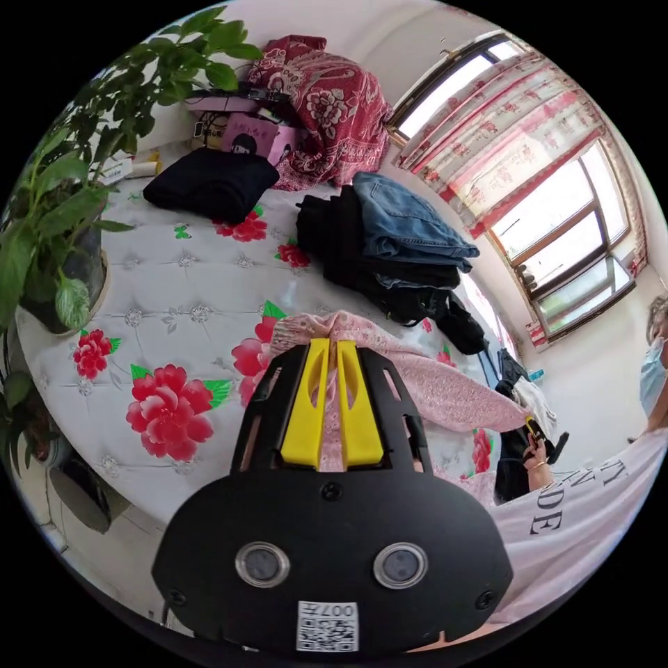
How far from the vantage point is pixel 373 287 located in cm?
39.9

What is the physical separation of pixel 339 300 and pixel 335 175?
0.585 m

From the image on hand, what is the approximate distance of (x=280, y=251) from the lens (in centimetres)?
38.8

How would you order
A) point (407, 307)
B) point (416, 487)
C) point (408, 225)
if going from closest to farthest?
point (416, 487) < point (408, 225) < point (407, 307)

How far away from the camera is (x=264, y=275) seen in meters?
0.345

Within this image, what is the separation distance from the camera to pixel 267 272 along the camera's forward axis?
350 mm

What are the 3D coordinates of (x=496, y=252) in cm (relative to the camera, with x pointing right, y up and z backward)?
(135.2, 72.8, -121.2)

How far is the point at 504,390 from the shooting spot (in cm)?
74.2

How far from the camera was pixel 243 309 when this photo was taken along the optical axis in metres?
0.298

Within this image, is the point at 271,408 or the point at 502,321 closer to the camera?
the point at 271,408

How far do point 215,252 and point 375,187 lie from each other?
0.362 metres

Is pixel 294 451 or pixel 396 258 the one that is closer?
pixel 294 451

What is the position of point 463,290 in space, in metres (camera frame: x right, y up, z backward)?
(0.816, 0.313, -1.068)

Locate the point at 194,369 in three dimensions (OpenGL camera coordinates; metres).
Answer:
(-0.195, -0.041, -0.226)

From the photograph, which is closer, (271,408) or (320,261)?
(271,408)

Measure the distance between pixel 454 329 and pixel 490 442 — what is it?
486 millimetres

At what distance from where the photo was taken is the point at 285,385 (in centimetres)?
8.5

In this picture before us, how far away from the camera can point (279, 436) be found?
0.214 ft

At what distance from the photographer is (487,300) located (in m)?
1.437

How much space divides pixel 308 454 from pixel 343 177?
973mm

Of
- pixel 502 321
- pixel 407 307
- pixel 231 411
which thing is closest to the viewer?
pixel 231 411

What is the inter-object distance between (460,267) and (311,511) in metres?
0.523
